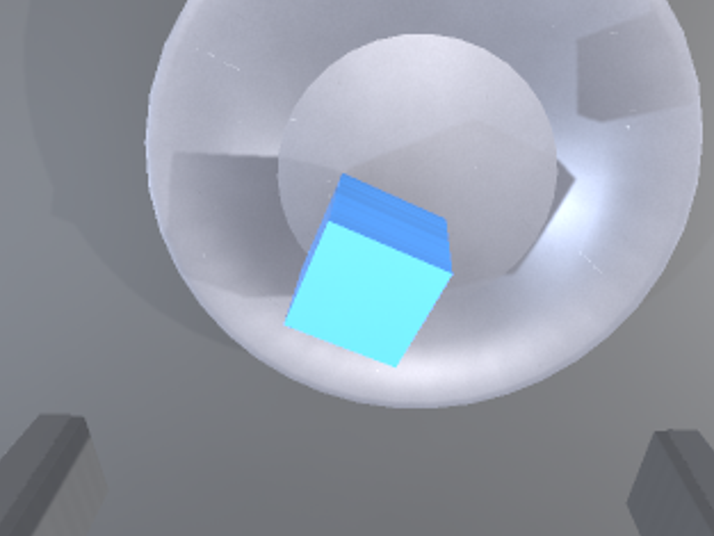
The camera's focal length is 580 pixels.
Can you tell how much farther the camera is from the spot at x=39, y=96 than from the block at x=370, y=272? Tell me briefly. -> By about 0.026 metres.
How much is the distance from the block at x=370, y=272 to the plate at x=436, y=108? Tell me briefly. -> Approximately 0.049 metres.
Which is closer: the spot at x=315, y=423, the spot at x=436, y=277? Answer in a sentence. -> The spot at x=436, y=277 is closer to the camera.
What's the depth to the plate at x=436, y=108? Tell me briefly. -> 0.157 metres from the camera.
